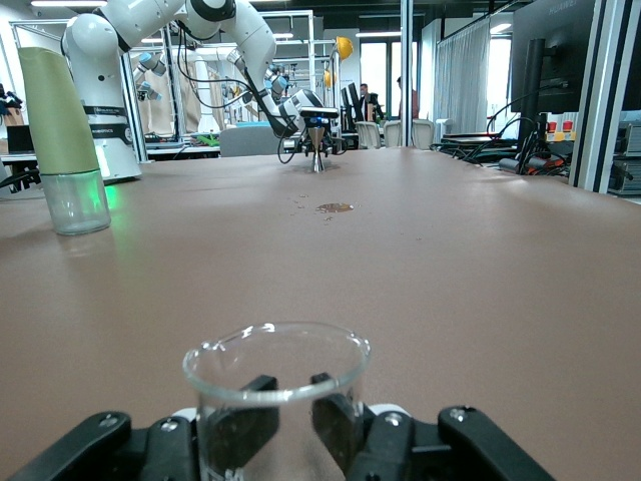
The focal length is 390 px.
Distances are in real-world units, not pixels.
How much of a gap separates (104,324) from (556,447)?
288 millimetres

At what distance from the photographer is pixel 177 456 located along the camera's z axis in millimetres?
102

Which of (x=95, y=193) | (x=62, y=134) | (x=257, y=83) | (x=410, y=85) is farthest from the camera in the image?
(x=410, y=85)

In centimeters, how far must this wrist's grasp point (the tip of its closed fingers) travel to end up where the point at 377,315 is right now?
12.8

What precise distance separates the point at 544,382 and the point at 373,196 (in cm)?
52.2

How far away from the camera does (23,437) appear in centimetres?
18.1

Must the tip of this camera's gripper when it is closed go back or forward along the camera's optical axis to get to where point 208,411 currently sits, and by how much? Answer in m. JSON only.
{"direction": "back", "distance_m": 0.058}

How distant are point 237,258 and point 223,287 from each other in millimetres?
77

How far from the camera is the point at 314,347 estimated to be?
18.9 centimetres

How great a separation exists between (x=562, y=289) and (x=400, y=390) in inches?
7.41

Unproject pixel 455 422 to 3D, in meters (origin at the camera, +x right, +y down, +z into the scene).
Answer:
(0.033, 0.045, 0.096)

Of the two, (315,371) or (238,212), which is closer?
(315,371)

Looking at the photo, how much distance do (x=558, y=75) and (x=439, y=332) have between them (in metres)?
1.11

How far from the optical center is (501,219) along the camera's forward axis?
1.688 ft

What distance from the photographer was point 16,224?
0.61 meters

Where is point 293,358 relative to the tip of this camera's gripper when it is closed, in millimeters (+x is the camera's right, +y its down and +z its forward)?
(-2, -7, 14)

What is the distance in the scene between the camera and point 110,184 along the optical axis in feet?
3.34

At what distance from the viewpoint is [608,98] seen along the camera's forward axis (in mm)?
551

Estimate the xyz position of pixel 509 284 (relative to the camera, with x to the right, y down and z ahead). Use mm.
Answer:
(155, 35, 320)

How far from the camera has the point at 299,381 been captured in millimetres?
171

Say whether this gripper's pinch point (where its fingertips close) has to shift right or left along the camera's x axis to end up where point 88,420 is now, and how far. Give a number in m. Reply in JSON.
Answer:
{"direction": "left", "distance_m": 0.051}

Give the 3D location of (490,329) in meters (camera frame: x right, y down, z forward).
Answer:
(0.110, 0.057, 0.254)

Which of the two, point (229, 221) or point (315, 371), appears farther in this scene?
point (229, 221)

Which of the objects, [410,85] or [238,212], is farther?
[410,85]

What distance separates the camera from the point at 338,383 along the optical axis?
0.11 metres

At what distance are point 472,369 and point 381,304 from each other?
0.09 m

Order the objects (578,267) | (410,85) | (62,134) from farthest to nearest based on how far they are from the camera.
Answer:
(410,85) > (62,134) > (578,267)
